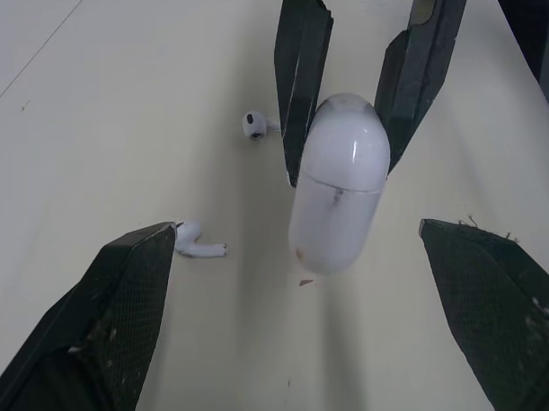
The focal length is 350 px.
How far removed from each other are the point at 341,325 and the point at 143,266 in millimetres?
104

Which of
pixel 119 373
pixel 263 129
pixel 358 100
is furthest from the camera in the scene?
pixel 263 129

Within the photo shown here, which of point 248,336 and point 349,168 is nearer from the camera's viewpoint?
point 349,168

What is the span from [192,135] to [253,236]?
8.3 centimetres

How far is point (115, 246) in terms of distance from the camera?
75 mm

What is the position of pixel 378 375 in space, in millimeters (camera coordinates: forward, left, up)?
(141, -42, -69)

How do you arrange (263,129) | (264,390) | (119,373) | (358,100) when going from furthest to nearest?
(263,129), (264,390), (358,100), (119,373)

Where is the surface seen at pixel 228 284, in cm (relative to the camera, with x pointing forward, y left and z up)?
(16.4, 2.2, -3.7)

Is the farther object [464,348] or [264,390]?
[264,390]

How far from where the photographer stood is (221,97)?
238mm

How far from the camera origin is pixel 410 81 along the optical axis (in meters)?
0.093

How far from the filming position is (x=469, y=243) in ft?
0.253

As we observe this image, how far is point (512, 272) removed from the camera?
0.217 feet

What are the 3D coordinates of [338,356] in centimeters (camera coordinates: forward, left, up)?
(14.6, -2.6, -6.3)

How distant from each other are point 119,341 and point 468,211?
0.586 ft

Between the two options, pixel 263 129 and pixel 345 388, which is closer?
pixel 345 388

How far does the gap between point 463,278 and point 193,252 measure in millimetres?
125

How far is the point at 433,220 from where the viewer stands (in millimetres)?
93

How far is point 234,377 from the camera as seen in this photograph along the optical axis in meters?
0.140

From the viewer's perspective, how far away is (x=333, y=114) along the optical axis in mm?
85

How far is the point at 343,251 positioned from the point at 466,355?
3.6 cm

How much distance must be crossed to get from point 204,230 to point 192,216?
0.011m

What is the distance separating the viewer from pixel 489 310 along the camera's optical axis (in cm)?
7.0
